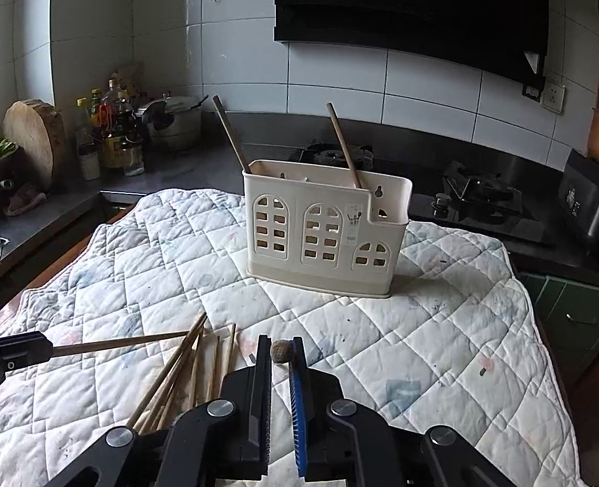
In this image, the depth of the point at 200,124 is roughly 113 centimetres.
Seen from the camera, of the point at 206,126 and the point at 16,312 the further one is the point at 206,126.
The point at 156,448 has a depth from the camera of 6 centimetres.
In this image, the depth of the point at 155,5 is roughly 93 centimetres.
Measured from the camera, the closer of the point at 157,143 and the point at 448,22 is the point at 448,22.
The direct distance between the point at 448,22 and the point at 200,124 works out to 94 centimetres.
